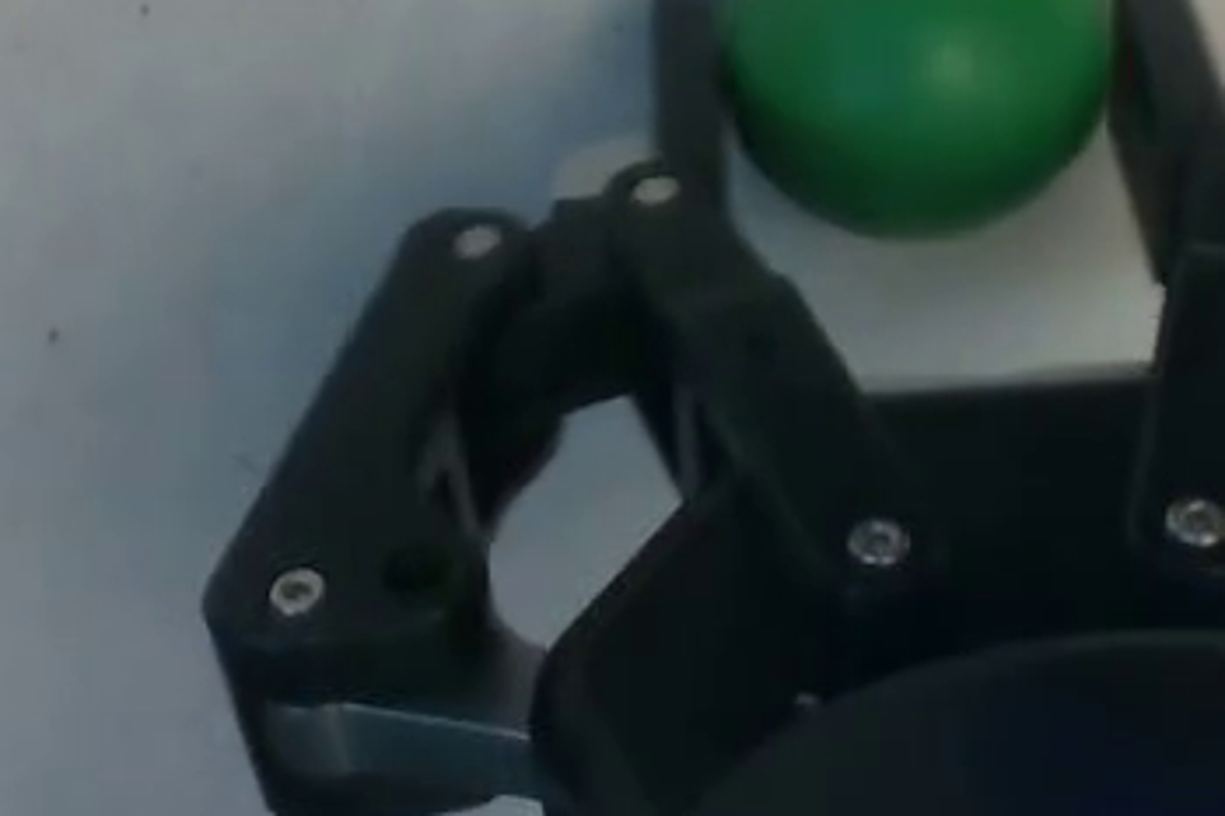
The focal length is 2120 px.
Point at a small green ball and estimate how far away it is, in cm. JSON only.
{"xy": [918, 19], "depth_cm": 22.6}
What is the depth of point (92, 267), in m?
0.280
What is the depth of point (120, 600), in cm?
31.9
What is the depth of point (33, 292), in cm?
28.2
